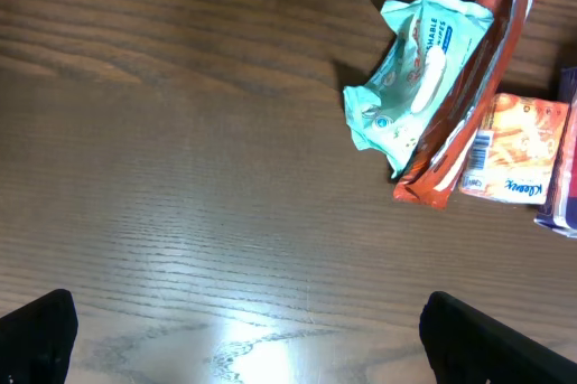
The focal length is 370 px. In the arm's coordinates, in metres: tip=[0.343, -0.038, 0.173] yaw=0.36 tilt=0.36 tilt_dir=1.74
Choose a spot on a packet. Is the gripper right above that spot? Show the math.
Packet: at (515, 143)
Spot straight below the gripper: (227, 202)
Offset right in the image ~ 0.198 m
Offset up in the image ~ 0.047 m
Image right, in the arm's axes = (cos(yaw), sin(yaw)) = (cos(0.36), sin(0.36)) = (0.936, 0.352)
Image up, in the arm's axes = (-sin(yaw), cos(yaw)) = (-0.352, 0.936)
Move = offset right * image right + offset up * image up = 0.198 * (0.936, 0.352) + 0.047 * (-0.352, 0.936) = (0.169, 0.114) m
New position = tip + move = (0.343, -0.038) + (0.169, 0.114) = (0.512, 0.076) m
Distance to move = sqrt(0.169**2 + 0.114**2) = 0.204 m
Lined up (within 0.02 m)? 0.204 >= 0.02, so no
